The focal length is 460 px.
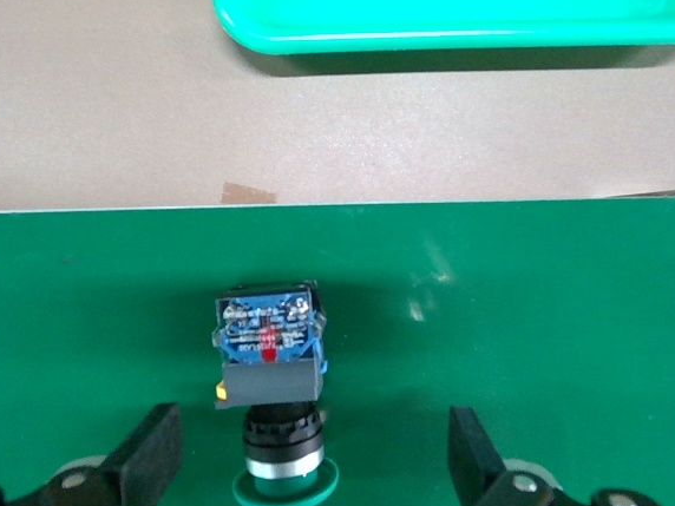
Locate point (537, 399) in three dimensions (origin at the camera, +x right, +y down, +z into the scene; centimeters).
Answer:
(8.0, 5.8, 17.9)

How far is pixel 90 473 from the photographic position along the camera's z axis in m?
0.111

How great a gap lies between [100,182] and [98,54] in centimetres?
6.7

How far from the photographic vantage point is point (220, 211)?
177mm

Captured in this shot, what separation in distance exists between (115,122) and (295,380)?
0.181 meters

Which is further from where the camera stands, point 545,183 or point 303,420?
point 545,183

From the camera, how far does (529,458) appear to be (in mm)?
181

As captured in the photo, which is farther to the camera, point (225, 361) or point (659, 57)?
point (659, 57)

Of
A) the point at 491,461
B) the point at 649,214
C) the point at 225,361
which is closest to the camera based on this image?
the point at 491,461

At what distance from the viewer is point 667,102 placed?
23.7cm

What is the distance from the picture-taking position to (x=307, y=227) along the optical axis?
0.176 m

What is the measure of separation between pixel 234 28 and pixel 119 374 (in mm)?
162

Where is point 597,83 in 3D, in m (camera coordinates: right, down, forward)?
(0.138, -0.090, 0.237)

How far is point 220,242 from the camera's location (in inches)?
7.00

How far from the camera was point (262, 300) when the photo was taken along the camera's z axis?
0.497 ft

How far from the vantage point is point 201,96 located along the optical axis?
0.243 metres

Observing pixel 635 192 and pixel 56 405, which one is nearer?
pixel 56 405

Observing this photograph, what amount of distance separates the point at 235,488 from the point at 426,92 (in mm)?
205

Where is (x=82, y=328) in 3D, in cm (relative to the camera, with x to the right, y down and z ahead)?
(-10.1, 3.0, 18.2)

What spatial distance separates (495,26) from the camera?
0.221 meters

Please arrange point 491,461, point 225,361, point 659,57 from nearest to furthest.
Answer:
point 491,461, point 225,361, point 659,57

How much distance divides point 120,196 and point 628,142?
27.5 cm

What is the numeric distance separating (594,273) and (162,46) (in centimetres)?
23.5
